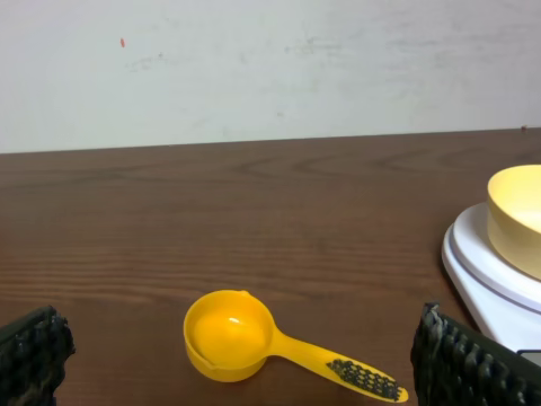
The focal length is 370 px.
### What's the distance from my viewpoint to pixel (x=331, y=96)? Give it in meters.
0.574m

### Does the camera see pixel (x=529, y=303) at a greater distance than pixel (x=449, y=84)?
no

### Give the depth of pixel (x=424, y=223) relative to the camera. Give it in meters.
0.400m

### Nearer to camera: pixel (x=347, y=334), or pixel (x=317, y=72)?
pixel (x=347, y=334)

### Looking at this photo, what's the depth of pixel (x=477, y=256)? Give it in meters.
0.305m

